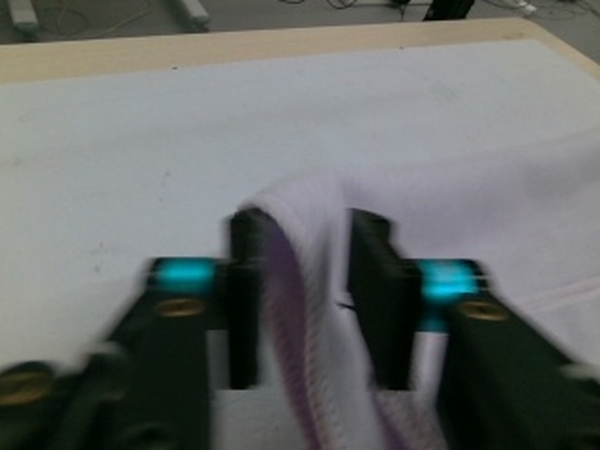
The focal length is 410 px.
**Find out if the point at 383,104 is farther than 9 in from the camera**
Yes

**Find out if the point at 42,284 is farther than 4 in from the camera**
Yes

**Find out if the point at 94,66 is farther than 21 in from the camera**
No

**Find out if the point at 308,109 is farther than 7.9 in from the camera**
Yes

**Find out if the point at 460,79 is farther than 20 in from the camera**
No

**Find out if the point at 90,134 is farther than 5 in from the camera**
Yes

